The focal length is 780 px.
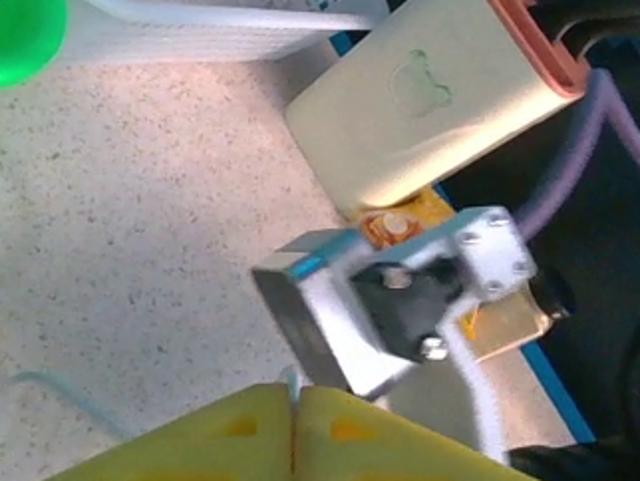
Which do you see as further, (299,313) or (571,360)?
(571,360)

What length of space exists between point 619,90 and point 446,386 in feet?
1.929

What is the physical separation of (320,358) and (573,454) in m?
0.087

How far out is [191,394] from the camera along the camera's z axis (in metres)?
0.442

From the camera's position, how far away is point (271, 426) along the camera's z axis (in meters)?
0.082

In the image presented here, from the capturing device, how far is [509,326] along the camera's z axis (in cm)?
61.3

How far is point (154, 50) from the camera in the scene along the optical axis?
0.499m

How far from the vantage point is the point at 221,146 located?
0.565m

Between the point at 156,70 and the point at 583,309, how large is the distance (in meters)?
0.473

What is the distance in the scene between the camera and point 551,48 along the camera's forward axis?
56.5cm

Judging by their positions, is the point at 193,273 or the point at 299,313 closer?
the point at 299,313

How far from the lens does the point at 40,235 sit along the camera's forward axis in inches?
16.30

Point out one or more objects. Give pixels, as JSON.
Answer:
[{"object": "thin pale strand", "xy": [68, 400]}]

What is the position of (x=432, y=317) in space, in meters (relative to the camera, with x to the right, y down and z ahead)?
(0.028, 0.019, 0.201)

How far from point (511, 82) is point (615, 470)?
1.143 ft

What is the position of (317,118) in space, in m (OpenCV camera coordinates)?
(-0.003, -0.100, 0.625)

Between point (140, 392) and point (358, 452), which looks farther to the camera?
point (140, 392)

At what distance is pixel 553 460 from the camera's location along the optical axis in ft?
0.788
